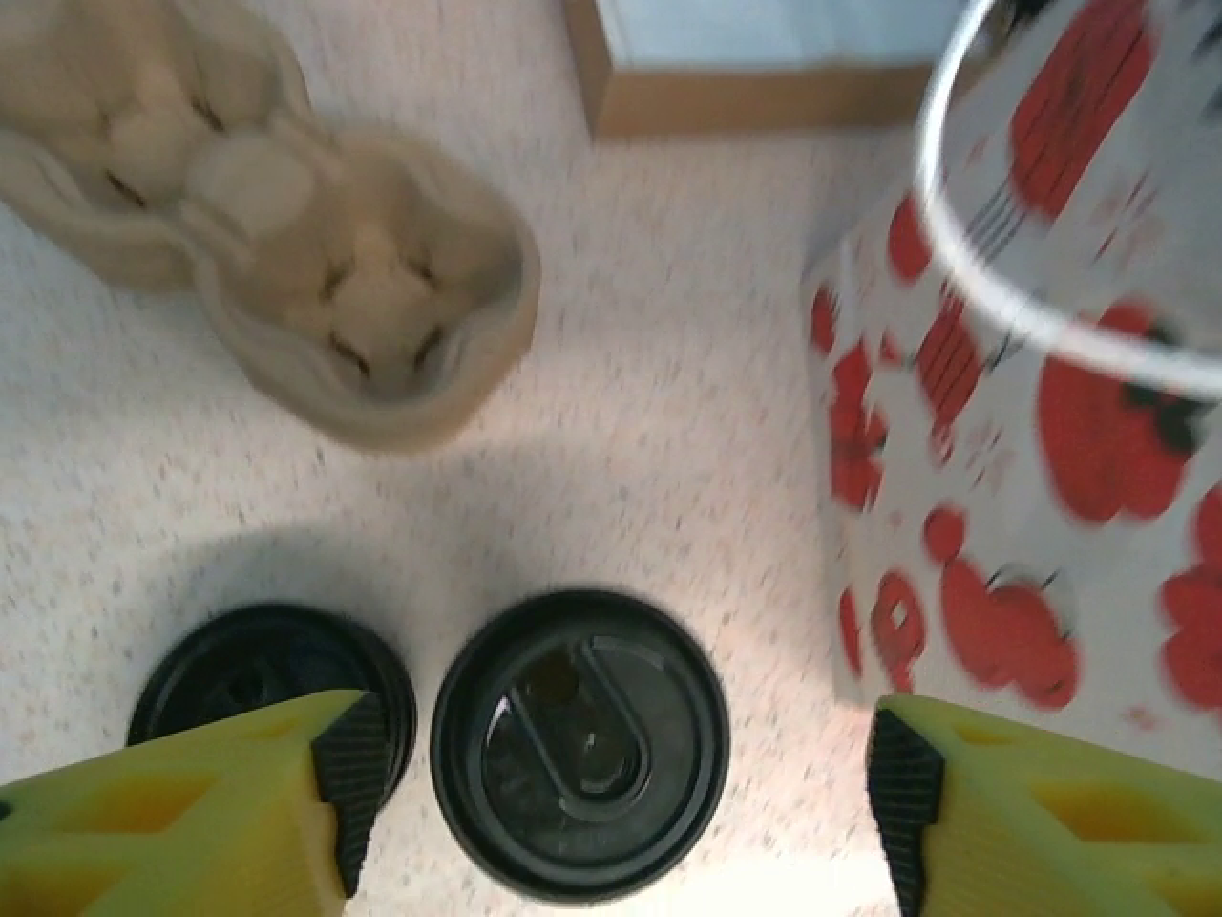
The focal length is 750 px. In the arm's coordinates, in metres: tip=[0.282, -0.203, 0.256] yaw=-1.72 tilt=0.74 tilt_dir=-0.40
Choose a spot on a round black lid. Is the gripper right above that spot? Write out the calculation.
Round black lid: at (577, 742)
Spot straight below the gripper: (529, 680)
Gap right in the picture ~ 0.014 m
Gap up in the picture ~ -0.016 m
Picture right, in the arm's axes = (cos(yaw), sin(yaw)) = (cos(-1.72), sin(-1.72)) = (-0.149, -0.989)
Picture up, in the arm's axes = (-sin(yaw), cos(yaw)) = (0.989, -0.149)
Move = gap right * picture right + gap up * picture up = 0.014 * (-0.149, -0.989) + (-0.016) * (0.989, -0.149) = (-0.018, -0.011) m
New position = tip + move = (0.282, -0.203) + (-0.018, -0.011) = (0.264, -0.214) m
Length of the move = sqrt((-0.018)**2 + (-0.011)**2) = 0.021 m
Lined up (within 0.02 m)? 0.021 >= 0.02, so no
